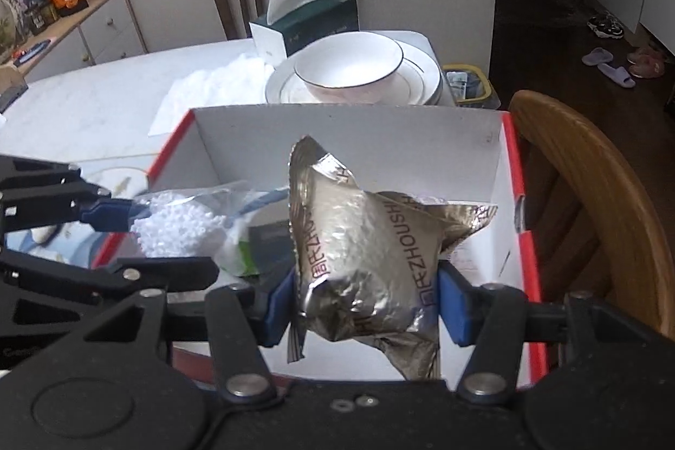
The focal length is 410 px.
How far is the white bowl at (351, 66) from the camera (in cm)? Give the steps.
True span ~ 11.1 cm
Opposite edges: (293, 65), (397, 68)
Span in the image = sqrt((397 - 293)**2 + (68 - 65)**2) = 104 px
Distance from the camera = focal length * true span / span in the image = 410 * 11.1 / 104 = 43.8 cm
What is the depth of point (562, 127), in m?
0.43
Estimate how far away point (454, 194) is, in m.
0.37
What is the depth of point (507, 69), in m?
1.92
